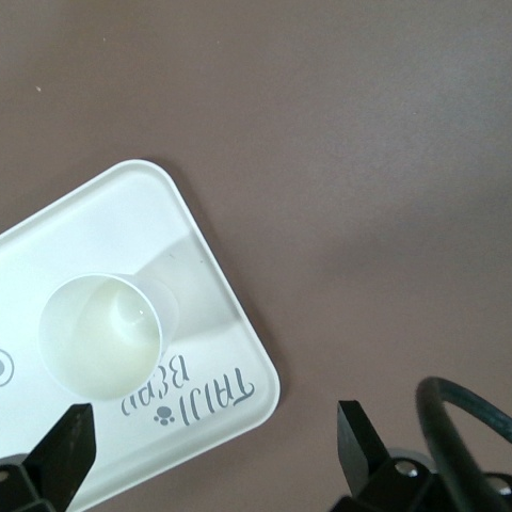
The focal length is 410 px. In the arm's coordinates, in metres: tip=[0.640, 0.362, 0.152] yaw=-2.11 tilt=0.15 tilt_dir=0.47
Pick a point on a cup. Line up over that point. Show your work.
Cup: at (108, 324)
Going straight down, the gripper lands at: (250, 330)
Offset right in the image ≈ -0.107 m
Offset up in the image ≈ 0.005 m
Image right, in the arm's axes = (cos(yaw), sin(yaw)) = (cos(-2.11), sin(-2.11)) = (-0.513, -0.858)
Image up, in the arm's axes = (-sin(yaw), cos(yaw)) = (0.858, -0.513)
Move = offset right · image right + offset up · image up = -0.107 · (-0.513, -0.858) + 0.005 · (0.858, -0.513) = (0.059, 0.089) m
Target = tip + move = (0.640, 0.362) + (0.059, 0.089) = (0.699, 0.451) m
Length of the move = √(0.059² + 0.089²) = 0.107 m
Already lined up (within 0.02 m)? 0.107 ≥ 0.02, so no
